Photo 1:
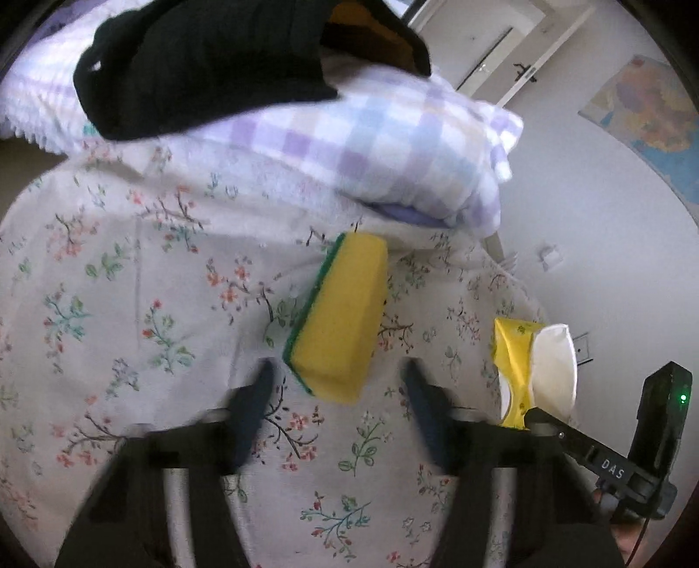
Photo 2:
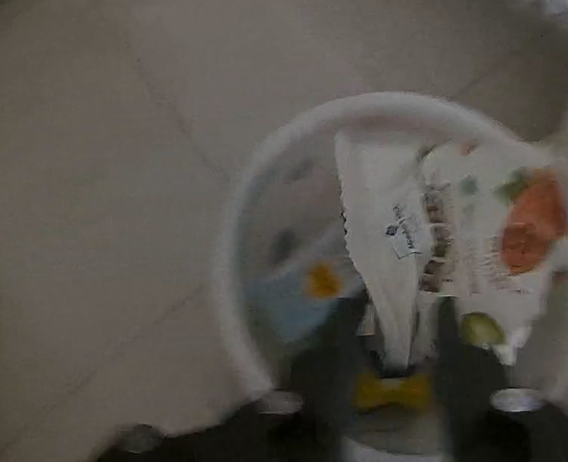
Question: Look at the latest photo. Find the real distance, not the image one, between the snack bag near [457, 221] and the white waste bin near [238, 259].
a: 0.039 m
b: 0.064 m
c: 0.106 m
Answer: c

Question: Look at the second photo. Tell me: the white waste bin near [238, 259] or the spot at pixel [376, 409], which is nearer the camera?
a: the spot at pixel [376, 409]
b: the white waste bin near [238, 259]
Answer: b

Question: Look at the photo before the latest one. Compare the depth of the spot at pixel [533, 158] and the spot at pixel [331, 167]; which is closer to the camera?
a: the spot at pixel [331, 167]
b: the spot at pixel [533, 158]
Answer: a

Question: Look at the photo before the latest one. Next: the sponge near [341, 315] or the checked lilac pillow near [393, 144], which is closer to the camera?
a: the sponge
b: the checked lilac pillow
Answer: a

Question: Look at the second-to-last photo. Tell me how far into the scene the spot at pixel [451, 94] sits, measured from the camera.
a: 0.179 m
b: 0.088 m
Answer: a

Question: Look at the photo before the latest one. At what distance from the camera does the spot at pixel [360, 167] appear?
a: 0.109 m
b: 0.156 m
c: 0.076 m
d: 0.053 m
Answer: b

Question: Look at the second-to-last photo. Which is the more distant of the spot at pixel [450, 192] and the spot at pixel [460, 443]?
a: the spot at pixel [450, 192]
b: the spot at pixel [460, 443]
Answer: a

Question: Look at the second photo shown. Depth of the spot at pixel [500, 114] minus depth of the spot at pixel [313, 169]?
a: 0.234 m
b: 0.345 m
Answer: b

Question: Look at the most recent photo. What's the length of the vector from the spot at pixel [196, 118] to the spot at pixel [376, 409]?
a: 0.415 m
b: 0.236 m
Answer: a

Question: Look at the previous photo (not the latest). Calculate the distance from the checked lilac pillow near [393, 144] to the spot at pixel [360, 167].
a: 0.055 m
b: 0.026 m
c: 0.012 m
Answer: b

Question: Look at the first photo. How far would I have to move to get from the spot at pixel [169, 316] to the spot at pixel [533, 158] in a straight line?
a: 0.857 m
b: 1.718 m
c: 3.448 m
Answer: b

